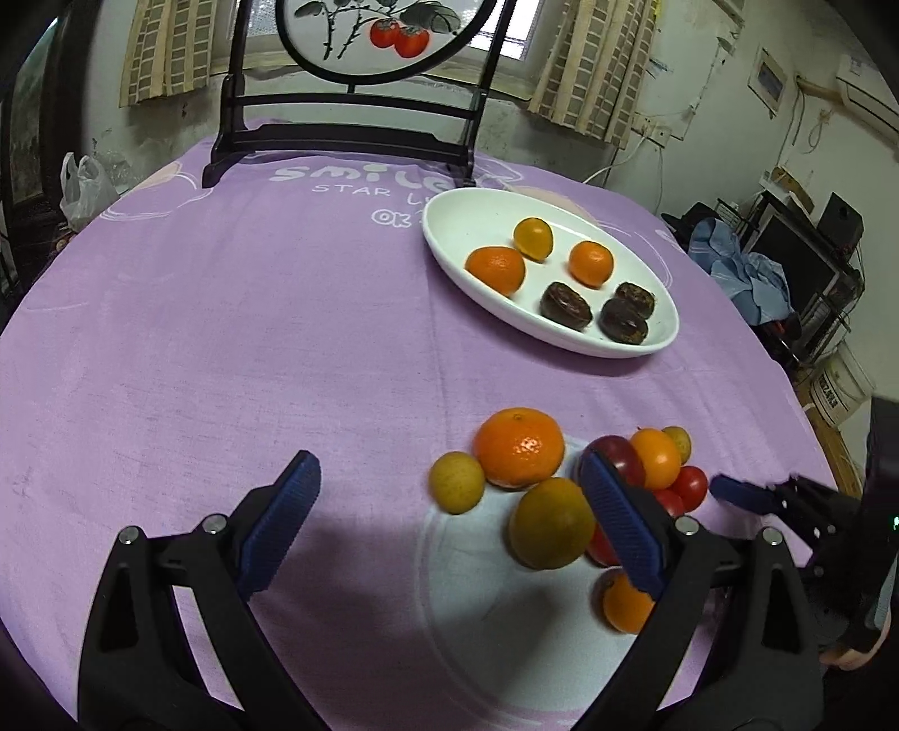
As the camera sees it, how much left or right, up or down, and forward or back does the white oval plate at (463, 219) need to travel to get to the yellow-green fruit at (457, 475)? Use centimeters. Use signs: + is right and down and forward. (-1.1, 18.5, -18.1)
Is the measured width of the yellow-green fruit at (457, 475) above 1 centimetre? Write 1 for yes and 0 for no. 1
